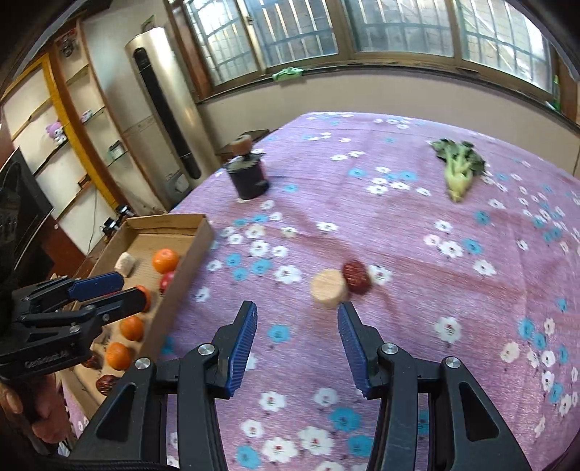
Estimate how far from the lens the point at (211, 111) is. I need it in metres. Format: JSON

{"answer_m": 1.599}

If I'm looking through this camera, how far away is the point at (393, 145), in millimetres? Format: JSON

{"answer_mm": 354}

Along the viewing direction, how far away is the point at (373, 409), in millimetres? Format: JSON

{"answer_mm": 124}

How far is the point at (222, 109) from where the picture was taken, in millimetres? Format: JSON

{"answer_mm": 1535}

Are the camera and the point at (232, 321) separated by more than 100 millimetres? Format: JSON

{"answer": true}

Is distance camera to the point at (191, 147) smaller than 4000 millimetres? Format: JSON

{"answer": true}

